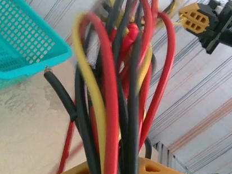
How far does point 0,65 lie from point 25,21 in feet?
0.40

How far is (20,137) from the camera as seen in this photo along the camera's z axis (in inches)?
14.79

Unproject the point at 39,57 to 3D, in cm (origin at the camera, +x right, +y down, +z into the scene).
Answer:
(-18.0, -7.0, 51.6)

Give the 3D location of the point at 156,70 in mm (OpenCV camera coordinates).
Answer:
(134, -54, 724)

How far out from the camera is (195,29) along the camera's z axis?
17.85 inches

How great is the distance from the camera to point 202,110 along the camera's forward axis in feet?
2.37

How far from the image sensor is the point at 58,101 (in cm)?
52.1

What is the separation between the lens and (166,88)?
2.400ft

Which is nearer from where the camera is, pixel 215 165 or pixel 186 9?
pixel 186 9

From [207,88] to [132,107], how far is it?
2.282ft

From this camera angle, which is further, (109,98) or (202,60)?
(202,60)

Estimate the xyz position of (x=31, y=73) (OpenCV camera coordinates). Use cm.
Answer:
(-13.3, -2.0, 34.4)

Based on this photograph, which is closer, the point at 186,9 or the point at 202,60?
the point at 186,9

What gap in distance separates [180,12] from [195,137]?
0.46 metres

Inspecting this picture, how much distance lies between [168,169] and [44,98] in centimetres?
45.5

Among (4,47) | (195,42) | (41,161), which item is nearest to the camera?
(41,161)

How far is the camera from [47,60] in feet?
1.31

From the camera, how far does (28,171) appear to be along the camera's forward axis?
1.120ft

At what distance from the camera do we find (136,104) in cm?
6.9

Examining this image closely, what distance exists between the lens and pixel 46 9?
0.76m

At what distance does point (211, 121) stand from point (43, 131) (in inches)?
21.59

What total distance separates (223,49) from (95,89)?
691 millimetres

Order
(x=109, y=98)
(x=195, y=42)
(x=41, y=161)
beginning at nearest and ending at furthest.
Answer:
(x=109, y=98), (x=41, y=161), (x=195, y=42)
